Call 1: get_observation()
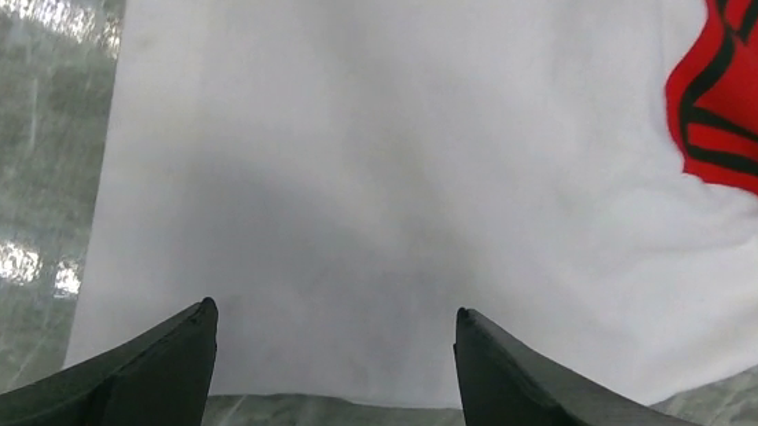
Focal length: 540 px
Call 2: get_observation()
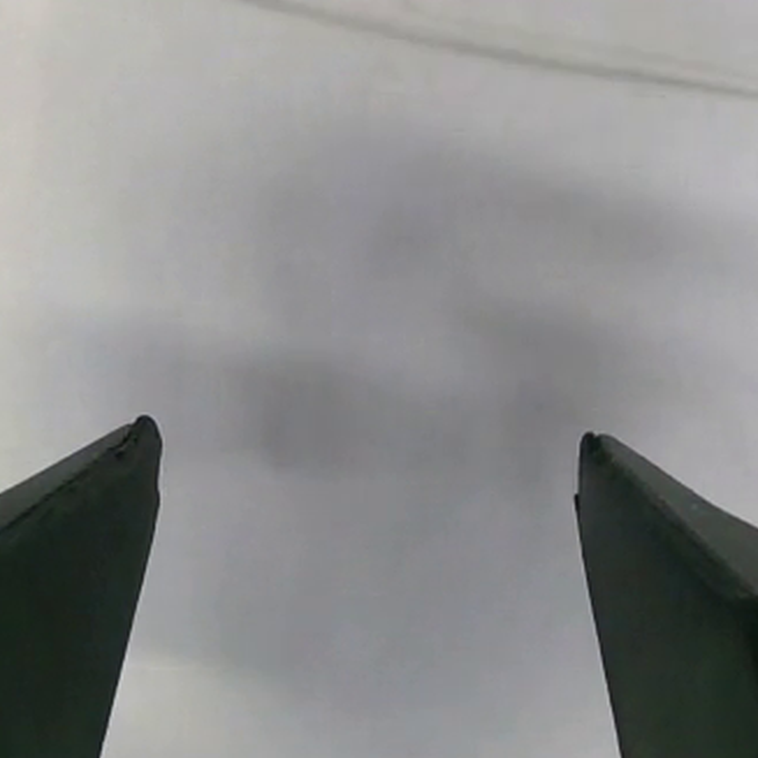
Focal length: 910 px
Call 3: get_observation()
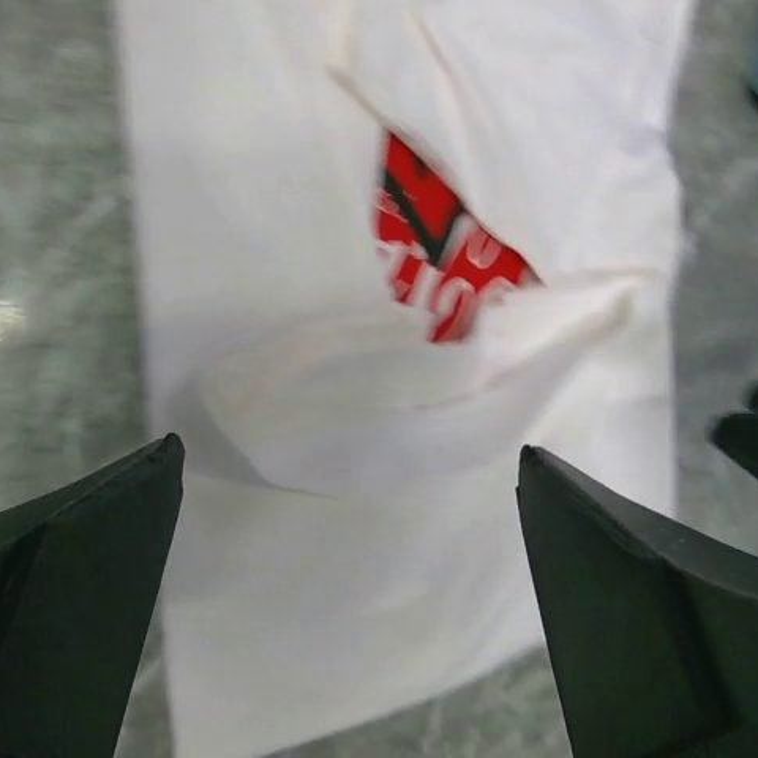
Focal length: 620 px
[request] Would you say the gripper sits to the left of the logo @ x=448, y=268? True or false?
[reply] true
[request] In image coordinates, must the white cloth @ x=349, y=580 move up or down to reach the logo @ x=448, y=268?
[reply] up
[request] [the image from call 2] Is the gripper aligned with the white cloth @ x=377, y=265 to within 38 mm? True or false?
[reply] true
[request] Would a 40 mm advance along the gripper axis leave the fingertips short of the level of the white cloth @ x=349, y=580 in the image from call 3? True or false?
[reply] false
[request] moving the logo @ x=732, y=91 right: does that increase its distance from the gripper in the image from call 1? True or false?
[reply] true
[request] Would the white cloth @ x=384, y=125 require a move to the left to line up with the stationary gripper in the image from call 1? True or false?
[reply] true
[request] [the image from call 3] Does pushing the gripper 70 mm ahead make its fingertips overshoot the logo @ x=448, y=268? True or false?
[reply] false
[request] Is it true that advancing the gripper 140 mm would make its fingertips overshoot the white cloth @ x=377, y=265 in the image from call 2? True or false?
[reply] true
